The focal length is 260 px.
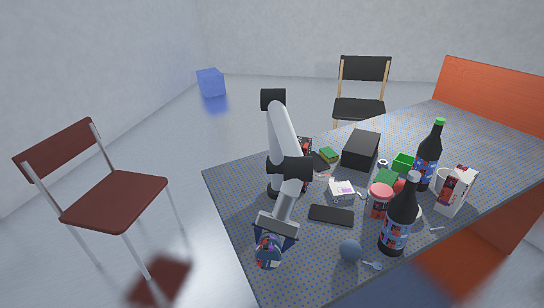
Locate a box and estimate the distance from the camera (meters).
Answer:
(455, 190), 0.867 meters

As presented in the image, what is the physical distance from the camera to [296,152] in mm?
692

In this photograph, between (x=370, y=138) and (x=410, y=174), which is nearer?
(x=410, y=174)

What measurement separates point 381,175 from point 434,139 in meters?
0.248

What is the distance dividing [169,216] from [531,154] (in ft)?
7.081

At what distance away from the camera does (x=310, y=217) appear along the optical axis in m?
0.941

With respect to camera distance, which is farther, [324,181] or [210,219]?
[210,219]

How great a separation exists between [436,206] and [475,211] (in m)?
0.141

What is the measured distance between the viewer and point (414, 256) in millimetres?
831

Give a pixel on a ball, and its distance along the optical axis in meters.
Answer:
(350, 250), 0.767 meters

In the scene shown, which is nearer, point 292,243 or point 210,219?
point 292,243

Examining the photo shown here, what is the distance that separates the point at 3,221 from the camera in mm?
2014

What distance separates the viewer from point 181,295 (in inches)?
58.50

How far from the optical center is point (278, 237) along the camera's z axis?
744 millimetres

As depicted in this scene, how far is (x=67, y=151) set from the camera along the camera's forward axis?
1399mm

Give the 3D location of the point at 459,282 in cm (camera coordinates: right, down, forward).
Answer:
(105.7, 72.1, 147.7)

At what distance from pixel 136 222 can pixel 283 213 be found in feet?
5.489

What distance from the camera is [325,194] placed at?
41.29 inches

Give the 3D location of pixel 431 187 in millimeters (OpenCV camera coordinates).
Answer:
(641, 133, 1054)

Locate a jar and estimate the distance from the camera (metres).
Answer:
(268, 251), 0.670 metres
